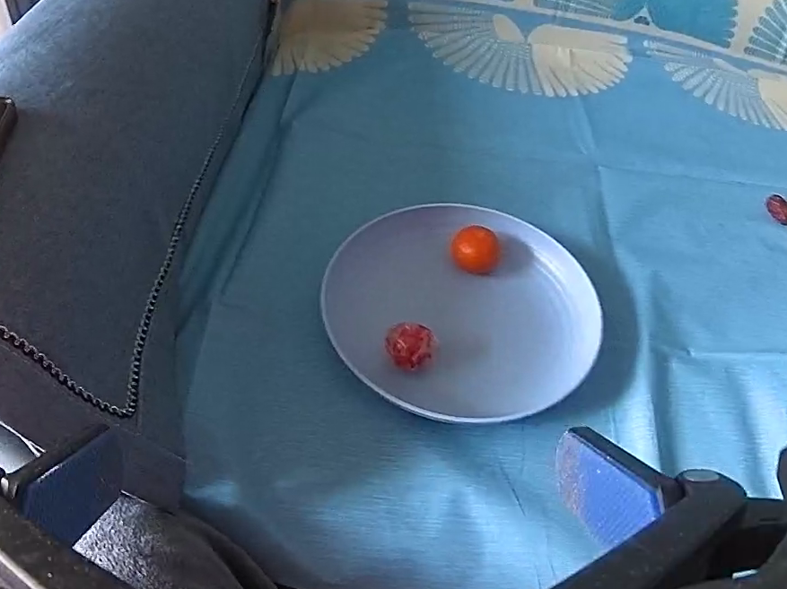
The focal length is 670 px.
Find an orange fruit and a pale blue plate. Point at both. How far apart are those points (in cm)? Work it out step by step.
Orange fruit: at (476, 248), depth ≈ 48.3 cm
Pale blue plate: at (520, 333), depth ≈ 45.2 cm
Gap across the image ≈ 6.6 cm
Depth gap = 48.3 − 45.2 = 3.1 cm
Distance = √(gap across the image² + depth gap²) = √(6.6² + 3.1²) = 7.3 cm
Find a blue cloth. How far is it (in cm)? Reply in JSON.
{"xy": [734, 350], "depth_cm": 44.2}
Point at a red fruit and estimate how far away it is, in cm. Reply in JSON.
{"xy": [410, 345], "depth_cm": 41.9}
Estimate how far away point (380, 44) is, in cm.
72.1
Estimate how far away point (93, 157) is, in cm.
38.2
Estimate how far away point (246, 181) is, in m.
0.557
